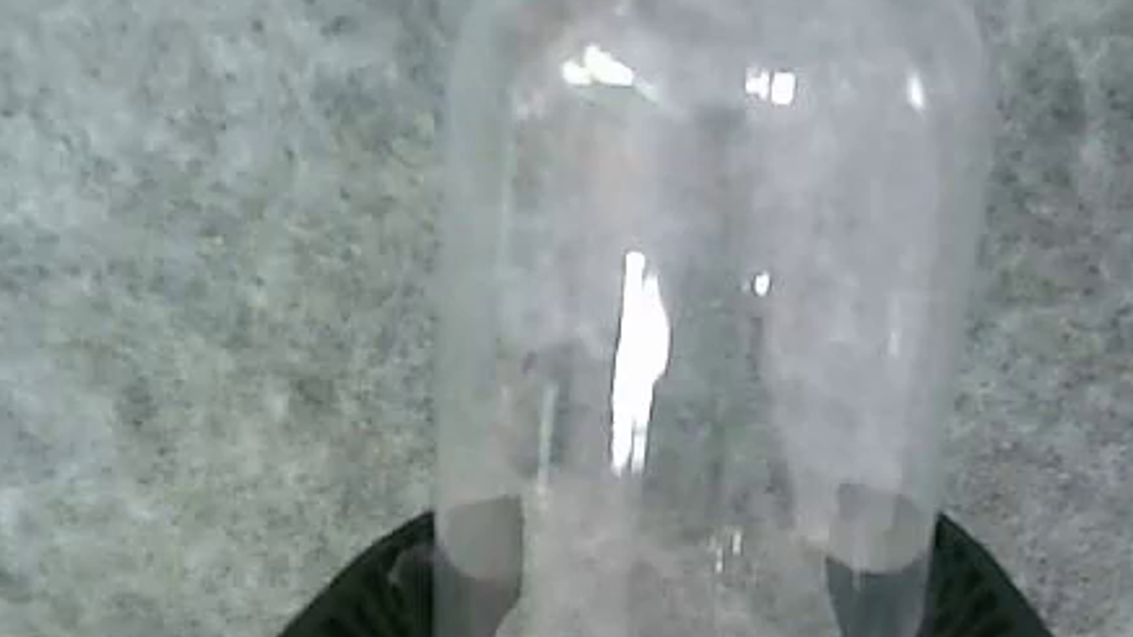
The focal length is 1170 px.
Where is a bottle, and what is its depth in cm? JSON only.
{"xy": [723, 105], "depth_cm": 11.8}
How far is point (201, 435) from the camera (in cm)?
13.6
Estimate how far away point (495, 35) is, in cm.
12.0
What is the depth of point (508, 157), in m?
0.120
